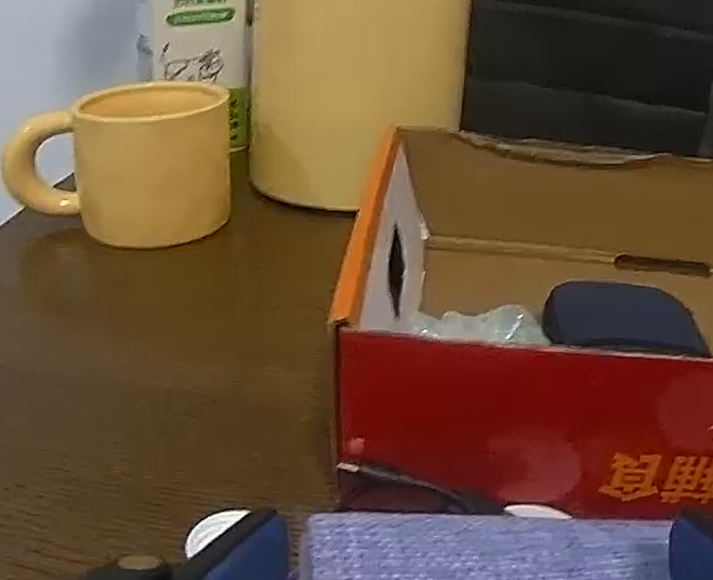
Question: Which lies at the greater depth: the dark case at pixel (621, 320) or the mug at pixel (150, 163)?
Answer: The mug.

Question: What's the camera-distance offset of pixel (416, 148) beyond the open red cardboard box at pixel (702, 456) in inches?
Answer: 8 inches.

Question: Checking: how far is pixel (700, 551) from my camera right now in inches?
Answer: 5 inches.

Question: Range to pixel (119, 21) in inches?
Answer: 29 inches.

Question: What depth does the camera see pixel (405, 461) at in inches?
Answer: 10 inches.

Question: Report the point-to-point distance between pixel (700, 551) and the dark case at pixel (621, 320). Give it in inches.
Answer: 9 inches.

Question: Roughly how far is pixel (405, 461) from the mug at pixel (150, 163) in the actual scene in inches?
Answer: 10 inches.

